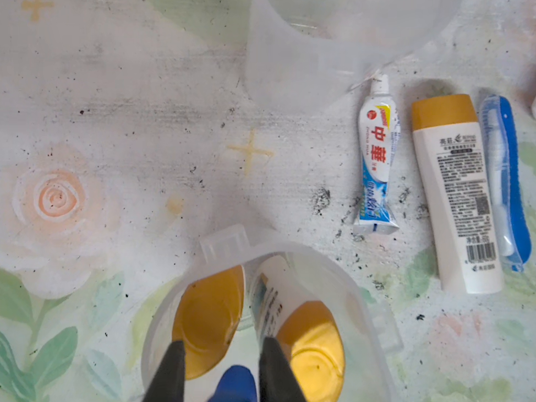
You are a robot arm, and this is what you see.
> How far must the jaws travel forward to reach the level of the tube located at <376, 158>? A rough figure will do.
6 in or so.
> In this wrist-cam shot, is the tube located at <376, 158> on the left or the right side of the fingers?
Right, no doubt.
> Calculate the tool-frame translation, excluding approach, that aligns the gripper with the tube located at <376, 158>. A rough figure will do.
The gripper should go 4 in to the right and 1 in down.
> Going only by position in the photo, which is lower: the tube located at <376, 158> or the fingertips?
The fingertips are lower in the photo.
